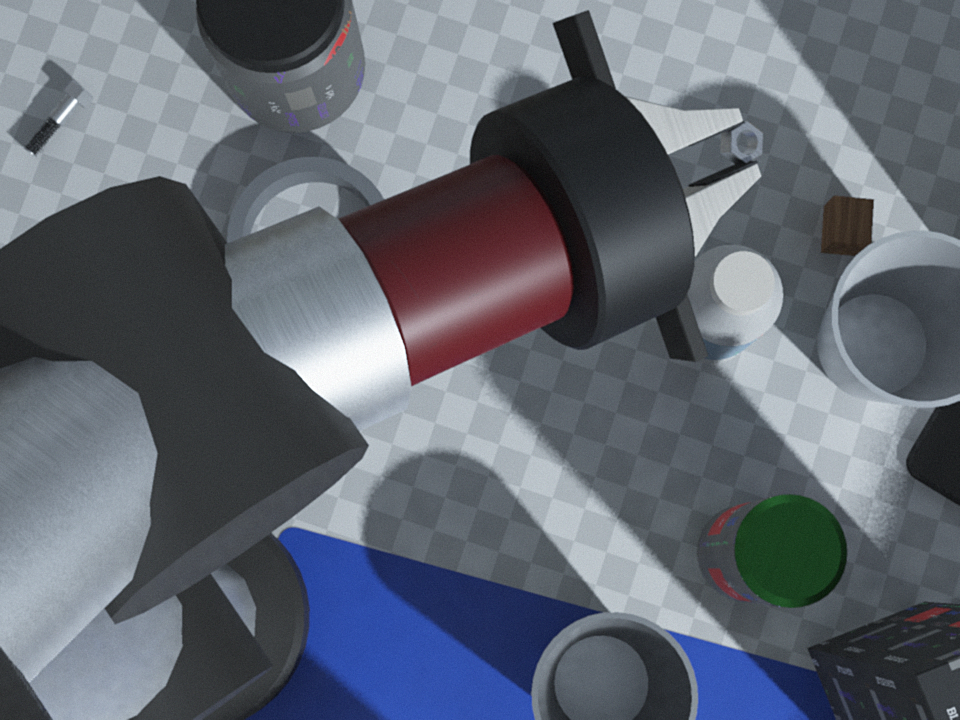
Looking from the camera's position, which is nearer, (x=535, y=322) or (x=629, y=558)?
(x=535, y=322)

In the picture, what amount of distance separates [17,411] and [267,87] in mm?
421

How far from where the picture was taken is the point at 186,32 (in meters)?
0.879

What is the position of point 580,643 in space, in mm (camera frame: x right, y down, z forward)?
(55, 155, 827)

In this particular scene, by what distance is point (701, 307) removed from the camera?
2.517 ft

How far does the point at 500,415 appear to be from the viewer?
84.8 centimetres

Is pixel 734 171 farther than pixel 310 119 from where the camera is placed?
No

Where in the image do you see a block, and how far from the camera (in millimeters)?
(847, 225), 836 millimeters

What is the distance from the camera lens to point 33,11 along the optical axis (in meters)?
0.881

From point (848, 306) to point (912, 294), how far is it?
0.118 ft

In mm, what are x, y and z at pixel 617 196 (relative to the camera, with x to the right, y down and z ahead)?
(42, -50, 462)

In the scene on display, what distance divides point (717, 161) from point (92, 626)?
0.506 meters

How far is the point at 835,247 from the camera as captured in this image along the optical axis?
84.3cm

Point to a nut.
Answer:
(752, 143)

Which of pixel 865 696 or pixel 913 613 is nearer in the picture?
pixel 865 696

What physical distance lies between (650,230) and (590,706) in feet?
1.386

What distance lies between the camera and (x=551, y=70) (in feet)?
2.873

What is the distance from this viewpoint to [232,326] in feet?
1.405

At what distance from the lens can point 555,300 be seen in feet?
1.569
